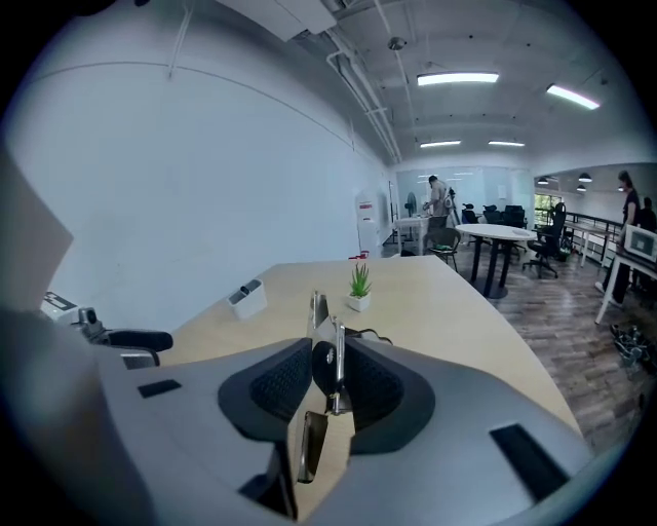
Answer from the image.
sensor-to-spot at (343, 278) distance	66 cm
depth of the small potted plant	42 cm
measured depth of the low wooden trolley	no low wooden trolley visible
